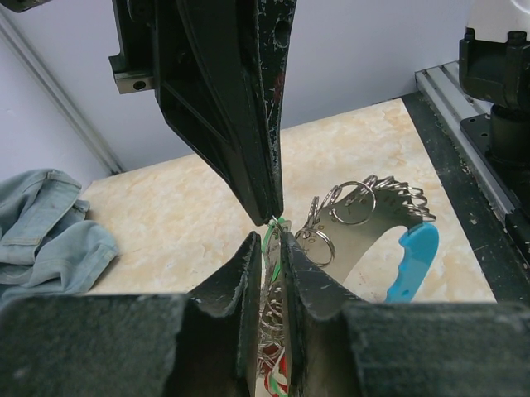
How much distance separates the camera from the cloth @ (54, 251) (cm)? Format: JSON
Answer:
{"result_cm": 45.8}
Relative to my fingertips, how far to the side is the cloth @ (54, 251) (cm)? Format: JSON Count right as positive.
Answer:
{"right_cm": -31.0}
